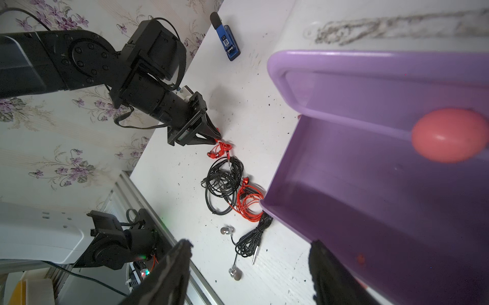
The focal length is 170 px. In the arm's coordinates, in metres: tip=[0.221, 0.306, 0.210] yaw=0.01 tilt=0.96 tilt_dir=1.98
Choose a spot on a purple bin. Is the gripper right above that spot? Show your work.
Purple bin: at (396, 210)
Going straight down, the gripper lands at: (313, 236)
Offset right in the picture ≈ 0.092 m
Offset up in the picture ≈ 0.026 m
Picture right, in the arm's axes = (cos(yaw), sin(yaw)) = (cos(0.01), sin(0.01)) = (1.000, 0.010)
Picture up, in the arm's axes = (-sin(yaw), cos(yaw)) = (-0.010, 1.000)
Move = offset right × picture right + offset up × picture up = 0.092 × (1.000, 0.010) + 0.026 × (-0.010, 1.000) = (0.092, 0.027) m
Goal = tip + move = (0.221, 0.306) + (0.092, 0.027) = (0.313, 0.333) m
Distance to move = √(0.092² + 0.027²) = 0.096 m
Lined up (within 0.02 m)? 0.096 ≥ 0.02, so no
